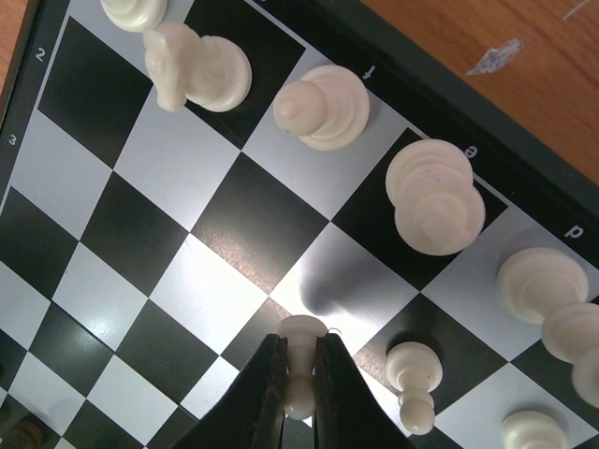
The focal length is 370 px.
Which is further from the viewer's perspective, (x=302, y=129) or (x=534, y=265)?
(x=534, y=265)

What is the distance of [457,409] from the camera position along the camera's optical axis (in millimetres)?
109

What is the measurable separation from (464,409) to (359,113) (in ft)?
0.299

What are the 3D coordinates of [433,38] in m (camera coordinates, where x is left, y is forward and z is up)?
(-0.036, 0.097, 0.050)

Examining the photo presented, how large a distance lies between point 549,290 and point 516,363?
0.032 meters

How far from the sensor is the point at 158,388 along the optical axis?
0.138 meters

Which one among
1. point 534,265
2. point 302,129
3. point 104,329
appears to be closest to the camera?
point 302,129

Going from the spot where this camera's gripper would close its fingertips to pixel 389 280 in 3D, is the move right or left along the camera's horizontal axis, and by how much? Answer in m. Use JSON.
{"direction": "right", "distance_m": 0.024}

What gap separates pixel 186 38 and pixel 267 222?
52mm

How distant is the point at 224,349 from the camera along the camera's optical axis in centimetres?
12.4

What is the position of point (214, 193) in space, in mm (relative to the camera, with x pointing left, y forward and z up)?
(25, 108, 9)

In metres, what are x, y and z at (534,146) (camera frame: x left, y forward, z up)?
(-0.055, 0.084, 0.018)

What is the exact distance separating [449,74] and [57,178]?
12.3cm

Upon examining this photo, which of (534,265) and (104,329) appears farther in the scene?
(104,329)

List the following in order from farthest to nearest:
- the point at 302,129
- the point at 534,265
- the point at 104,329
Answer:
the point at 104,329, the point at 534,265, the point at 302,129

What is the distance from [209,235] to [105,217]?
38mm

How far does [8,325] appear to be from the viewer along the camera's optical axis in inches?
5.89

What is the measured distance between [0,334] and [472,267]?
184 millimetres

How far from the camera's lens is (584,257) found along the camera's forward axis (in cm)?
8.8

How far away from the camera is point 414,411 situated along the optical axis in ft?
0.287

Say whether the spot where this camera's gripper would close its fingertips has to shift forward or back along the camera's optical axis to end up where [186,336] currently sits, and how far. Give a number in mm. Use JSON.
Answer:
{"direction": "forward", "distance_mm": 31}

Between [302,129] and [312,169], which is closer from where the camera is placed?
[302,129]

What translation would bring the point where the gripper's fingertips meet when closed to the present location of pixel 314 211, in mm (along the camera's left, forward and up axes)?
(-3, 7, 37)

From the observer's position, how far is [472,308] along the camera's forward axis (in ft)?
0.323

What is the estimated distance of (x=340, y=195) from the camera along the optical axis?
99 millimetres

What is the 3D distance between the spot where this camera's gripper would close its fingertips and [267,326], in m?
0.025

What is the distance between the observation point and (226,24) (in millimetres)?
93
